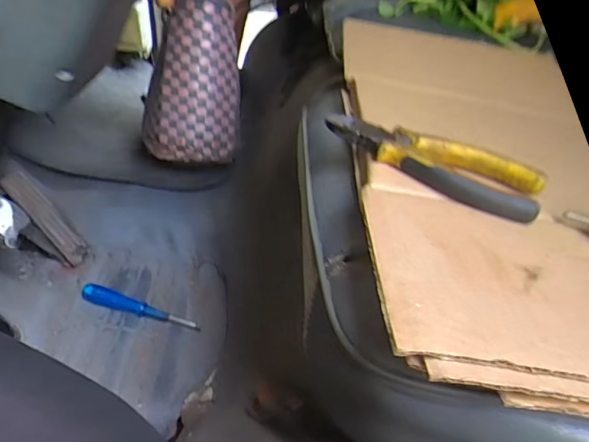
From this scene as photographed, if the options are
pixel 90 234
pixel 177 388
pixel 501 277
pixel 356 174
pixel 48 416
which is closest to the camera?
pixel 501 277

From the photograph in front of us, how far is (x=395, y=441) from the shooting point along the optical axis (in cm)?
23.4

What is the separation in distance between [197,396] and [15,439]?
368mm

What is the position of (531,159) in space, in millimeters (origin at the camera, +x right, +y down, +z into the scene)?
(186, -48, 355)

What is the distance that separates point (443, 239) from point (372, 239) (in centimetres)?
4.0

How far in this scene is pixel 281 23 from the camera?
1.323 meters

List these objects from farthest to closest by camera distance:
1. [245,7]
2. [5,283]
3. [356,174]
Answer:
[245,7] > [5,283] > [356,174]

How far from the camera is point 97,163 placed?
889mm

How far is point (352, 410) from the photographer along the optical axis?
248 millimetres

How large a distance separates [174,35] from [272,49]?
1.754ft

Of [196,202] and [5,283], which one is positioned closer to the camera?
[5,283]

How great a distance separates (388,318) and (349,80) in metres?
0.306

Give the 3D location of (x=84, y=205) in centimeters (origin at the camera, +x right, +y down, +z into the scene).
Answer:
(-38.7, -2.9, 83.8)

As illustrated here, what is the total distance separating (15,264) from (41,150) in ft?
0.839

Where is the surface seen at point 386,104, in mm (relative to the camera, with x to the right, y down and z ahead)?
(86, -109, 424)

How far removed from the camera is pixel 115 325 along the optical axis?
68.6 cm

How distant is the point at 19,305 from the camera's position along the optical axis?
68.0cm

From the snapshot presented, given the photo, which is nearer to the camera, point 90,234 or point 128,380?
point 128,380

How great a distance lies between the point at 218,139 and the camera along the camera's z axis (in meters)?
0.857

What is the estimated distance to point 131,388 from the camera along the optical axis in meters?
0.609

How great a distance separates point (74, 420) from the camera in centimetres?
27.1

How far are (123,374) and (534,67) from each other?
677 mm

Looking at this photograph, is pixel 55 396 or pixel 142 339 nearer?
pixel 55 396
